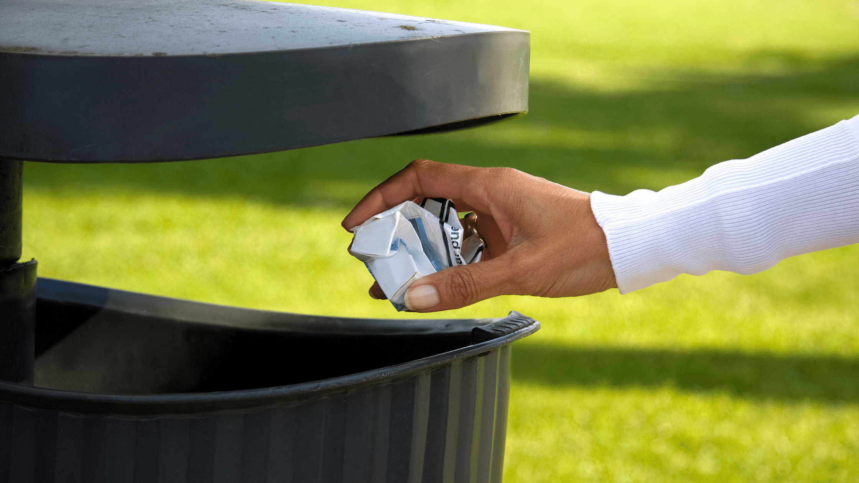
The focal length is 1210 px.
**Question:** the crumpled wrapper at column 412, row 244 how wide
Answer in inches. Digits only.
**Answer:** 3

